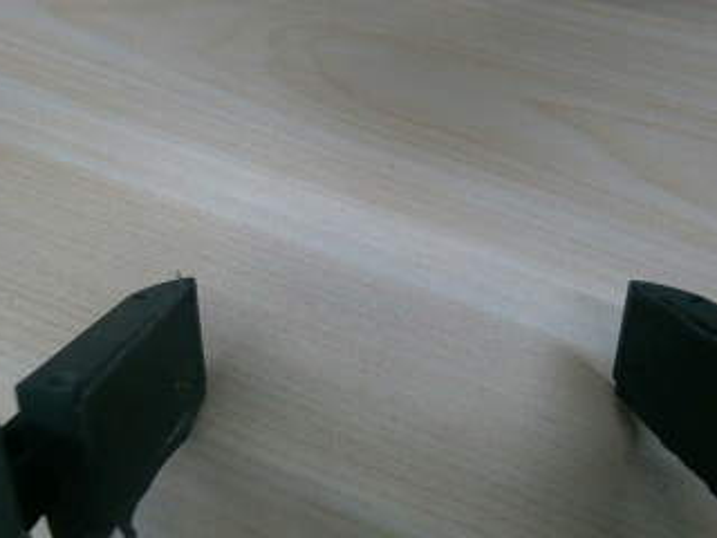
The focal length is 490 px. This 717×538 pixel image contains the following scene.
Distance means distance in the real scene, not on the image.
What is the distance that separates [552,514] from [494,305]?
43mm

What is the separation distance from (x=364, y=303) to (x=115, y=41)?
0.118 metres

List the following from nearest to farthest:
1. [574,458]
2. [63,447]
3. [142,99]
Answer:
[63,447] < [574,458] < [142,99]

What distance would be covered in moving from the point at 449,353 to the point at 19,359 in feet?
0.299

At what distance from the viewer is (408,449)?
9.5 centimetres

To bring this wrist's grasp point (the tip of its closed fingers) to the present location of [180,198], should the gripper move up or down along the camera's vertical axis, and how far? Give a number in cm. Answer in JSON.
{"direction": "up", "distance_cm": 2.4}

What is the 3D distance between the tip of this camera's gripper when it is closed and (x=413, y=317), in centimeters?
0.6

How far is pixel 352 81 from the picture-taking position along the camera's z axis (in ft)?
0.472

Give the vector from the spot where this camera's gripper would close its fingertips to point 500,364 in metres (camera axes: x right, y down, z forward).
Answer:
(0.020, 0.014, -0.009)

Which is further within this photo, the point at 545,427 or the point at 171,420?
the point at 545,427

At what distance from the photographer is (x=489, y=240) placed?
11.8 cm

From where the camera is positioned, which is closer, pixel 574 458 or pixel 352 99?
pixel 574 458

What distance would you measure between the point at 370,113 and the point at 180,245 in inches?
2.50

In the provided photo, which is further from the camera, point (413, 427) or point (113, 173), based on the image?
point (113, 173)

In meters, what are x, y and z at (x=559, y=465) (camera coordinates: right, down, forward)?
(0.039, 0.038, 0.093)

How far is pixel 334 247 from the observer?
0.117m

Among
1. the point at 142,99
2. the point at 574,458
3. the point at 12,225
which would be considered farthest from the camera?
the point at 142,99

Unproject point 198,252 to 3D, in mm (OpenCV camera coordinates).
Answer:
(-38, -4, 116)

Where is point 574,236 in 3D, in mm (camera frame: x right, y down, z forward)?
(53, -8, 118)

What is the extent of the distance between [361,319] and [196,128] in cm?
7.3

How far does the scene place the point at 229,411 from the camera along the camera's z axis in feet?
0.323

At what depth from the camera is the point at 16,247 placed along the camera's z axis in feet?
0.382

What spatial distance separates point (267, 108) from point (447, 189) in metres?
0.056

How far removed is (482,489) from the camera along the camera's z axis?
9.1 centimetres

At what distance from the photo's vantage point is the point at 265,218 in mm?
121

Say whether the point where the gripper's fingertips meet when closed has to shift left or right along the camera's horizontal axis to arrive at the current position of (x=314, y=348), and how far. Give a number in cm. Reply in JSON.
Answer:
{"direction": "left", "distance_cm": 2.0}

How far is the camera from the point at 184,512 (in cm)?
9.0
